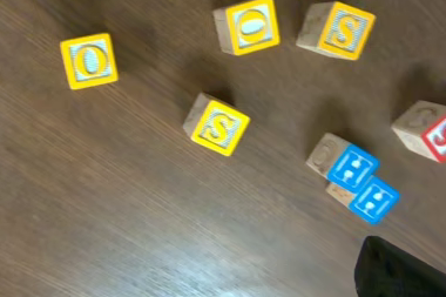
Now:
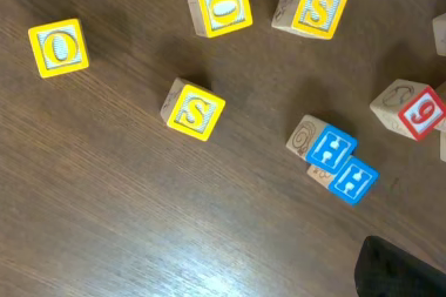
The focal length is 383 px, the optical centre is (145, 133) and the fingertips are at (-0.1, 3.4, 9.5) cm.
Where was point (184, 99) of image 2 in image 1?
[209, 115]
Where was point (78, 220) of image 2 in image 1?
[97, 229]
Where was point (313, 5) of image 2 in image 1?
[340, 26]
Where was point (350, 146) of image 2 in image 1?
[372, 166]
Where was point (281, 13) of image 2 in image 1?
[306, 33]
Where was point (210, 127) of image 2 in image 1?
[234, 143]
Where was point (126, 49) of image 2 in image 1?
[152, 64]
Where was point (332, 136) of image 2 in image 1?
[354, 156]
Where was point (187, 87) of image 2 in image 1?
[212, 103]
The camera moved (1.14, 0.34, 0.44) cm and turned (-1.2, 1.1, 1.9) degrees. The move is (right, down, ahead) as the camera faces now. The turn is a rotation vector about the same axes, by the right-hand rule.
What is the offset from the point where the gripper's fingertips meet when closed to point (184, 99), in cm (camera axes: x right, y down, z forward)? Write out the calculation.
Same point in image 1: (209, 115)
Lens distortion: small
Without the rotation = (209, 115) rotated by (1.2, -1.1, -1.9) degrees = (201, 105)
Shift in x = 201 - 184 = 17 px
Pixels from centre = 201 - 145 = 56 px
Depth = (focal length · move right - pixels from centre · move ahead) / shift = (383 · 1.14 - 56 · 0.44) / 17 = (436.62 - 24.64) / 17 = 411.98 / 17 = 24.2 cm
Right of the camera = (x - centre x) · depth / focal length = (184 - 145) · 24.2 / 383 = 2.5 cm
Down from the camera = (y - centre y) · depth / focal length = (99 - 133) · 24.2 / 383 = -2.1 cm
From the fingertips = (right, down, depth) - fingertips = (2.5, -2.1, 24.2) - (-0.1, 3.4, 9.5) = (2.6, -5.5, 14.7) cm
Would the fingertips close on that exact spot? no
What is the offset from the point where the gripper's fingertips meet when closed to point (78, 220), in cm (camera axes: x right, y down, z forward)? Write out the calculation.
Same point in image 1: (97, 229)
Lens distortion: small
Without the rotation = (97, 229) rotated by (1.2, -1.1, -1.9) degrees = (93, 222)
Shift in x = 93 - 78 = 15 px
Pixels from centre = 93 - 145 = -52 px
Depth = (focal length · move right - pixels from centre · move ahead) / shift = (383 · 1.14 - (-52) · 0.44) / 15 = (436.62 - (-22.88)) / 15 = 459.5 / 15 = 30.6 cm
Right of the camera = (x - centre x) · depth / focal length = (78 - 145) · 30.6 / 383 = -5.4 cm
Down from the camera = (y - centre y) · depth / focal length = (220 - 133) · 30.6 / 383 = 7.0 cm
From the fingertips = (right, down, depth) - fingertips = (-5.4, 7.0, 30.6) - (-0.1, 3.4, 9.5) = (-5.3, 3.6, 21.1) cm
Would the fingertips close on that exact spot? no
